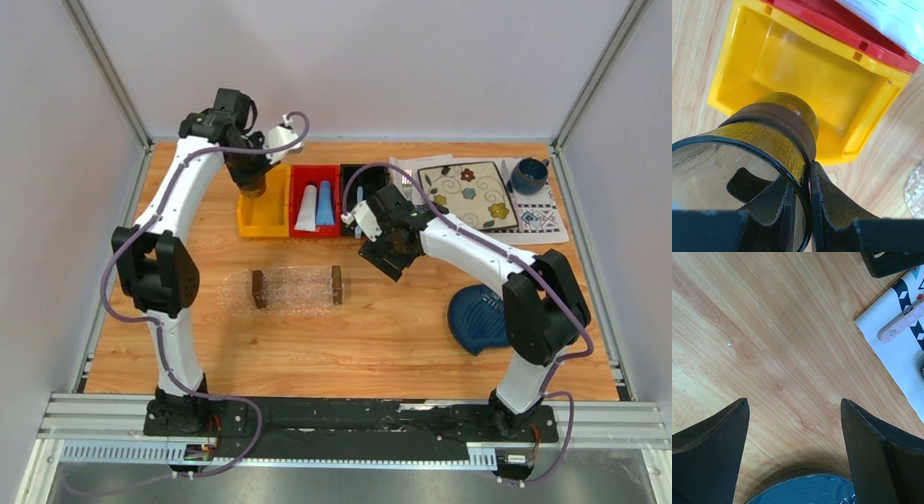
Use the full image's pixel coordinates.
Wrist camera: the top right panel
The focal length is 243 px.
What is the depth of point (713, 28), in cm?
31.2
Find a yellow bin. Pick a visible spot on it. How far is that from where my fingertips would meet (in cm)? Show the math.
Where the fingertips would meet: at (803, 165), depth ~ 14.9 cm
Yellow bin: at (811, 73), depth ~ 29.9 cm
Forward = object depth - fingertip depth = 29.9 - 14.9 = 15.0 cm
Right of the fingertips ~ 0.8 cm
Down from the fingertips ~ -9.5 cm
Distance = sqrt(forward**2 + right**2 + down**2) = sqrt(15.0**2 + 0.8**2 + (-9.5)**2) = 17.8 cm
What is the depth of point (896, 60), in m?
0.214
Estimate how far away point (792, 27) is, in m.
0.212
